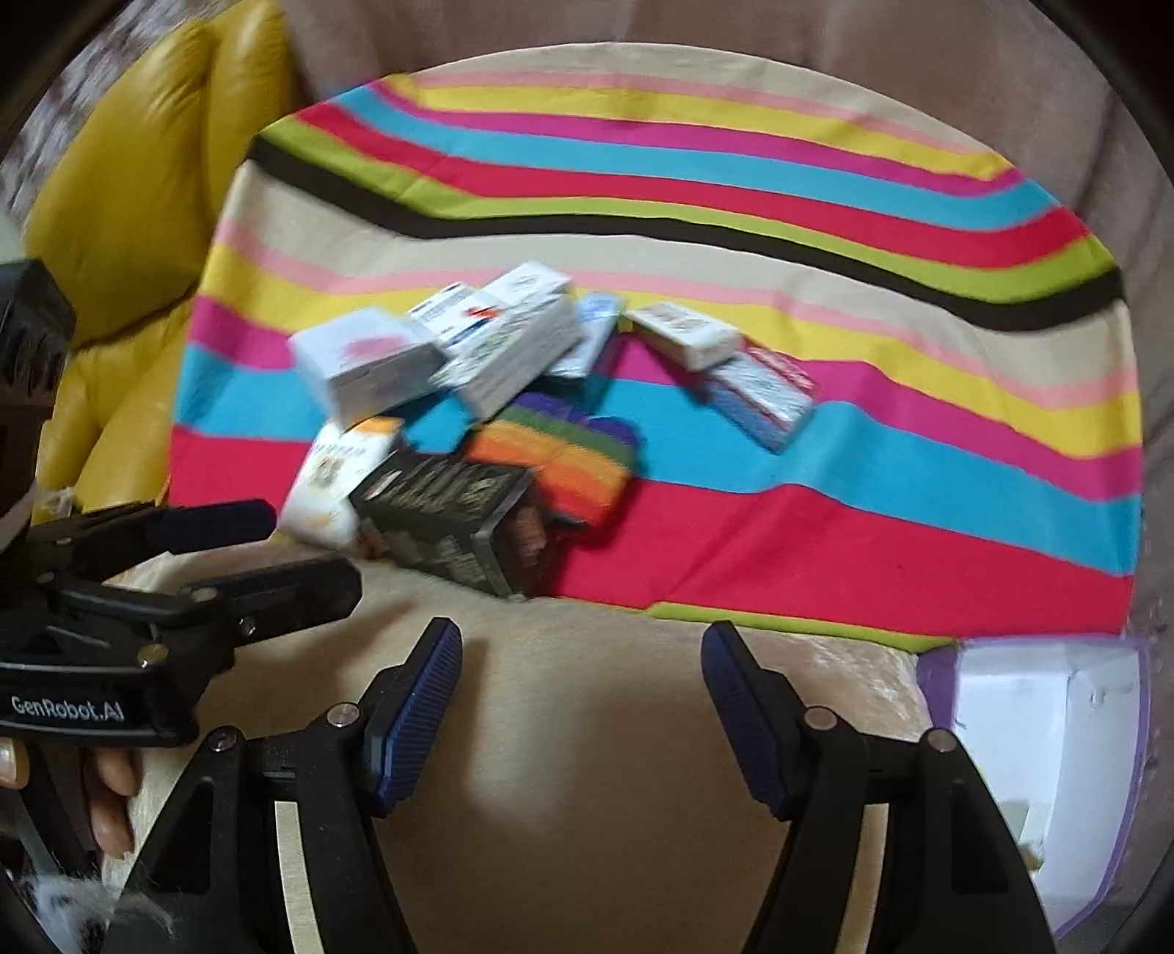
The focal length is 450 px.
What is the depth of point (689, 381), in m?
0.241
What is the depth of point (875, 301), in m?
0.284
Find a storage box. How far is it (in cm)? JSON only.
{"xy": [365, 362], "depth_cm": 20.1}
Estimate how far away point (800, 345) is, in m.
0.258
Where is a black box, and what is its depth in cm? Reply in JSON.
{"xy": [467, 521], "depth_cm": 14.7}
